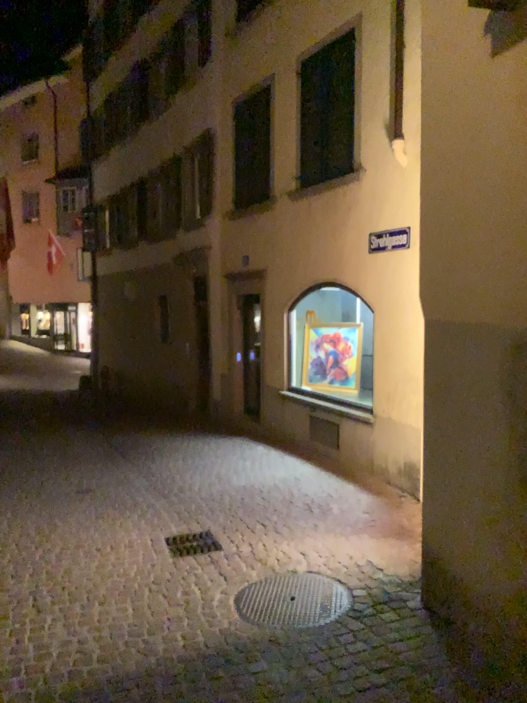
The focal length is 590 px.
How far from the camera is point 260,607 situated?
3533 mm

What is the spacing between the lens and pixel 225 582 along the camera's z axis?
389 centimetres

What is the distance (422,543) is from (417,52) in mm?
2863

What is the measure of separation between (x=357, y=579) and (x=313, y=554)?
519 mm

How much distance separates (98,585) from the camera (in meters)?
3.85

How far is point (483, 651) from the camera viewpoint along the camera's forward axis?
2881 mm

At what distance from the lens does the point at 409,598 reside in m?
3.52

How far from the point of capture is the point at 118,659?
2.99 metres

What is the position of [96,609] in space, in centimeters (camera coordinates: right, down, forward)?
(-99, 159, 351)

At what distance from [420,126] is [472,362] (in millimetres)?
1371

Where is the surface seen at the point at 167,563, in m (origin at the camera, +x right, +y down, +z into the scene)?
(-0.68, 1.58, 4.23)

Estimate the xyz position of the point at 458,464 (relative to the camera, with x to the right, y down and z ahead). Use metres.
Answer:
(1.05, 0.64, 3.14)

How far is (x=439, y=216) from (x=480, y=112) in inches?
22.9

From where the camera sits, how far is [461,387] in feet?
10.2

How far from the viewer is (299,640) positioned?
3148 mm

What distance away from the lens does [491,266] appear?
2.83 metres
